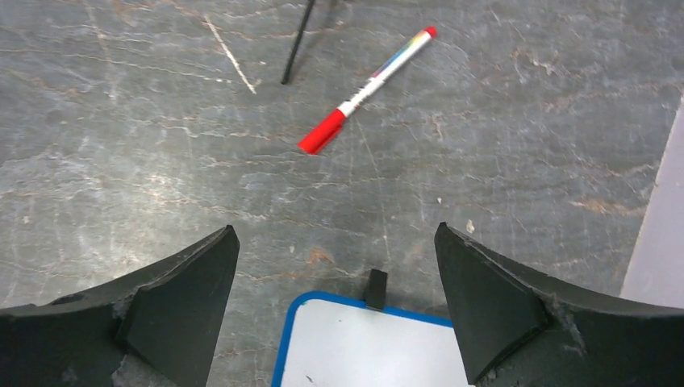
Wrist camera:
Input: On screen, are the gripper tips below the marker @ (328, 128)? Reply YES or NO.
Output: YES
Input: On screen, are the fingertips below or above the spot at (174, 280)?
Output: above
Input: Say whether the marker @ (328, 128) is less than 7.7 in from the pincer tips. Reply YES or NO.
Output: YES
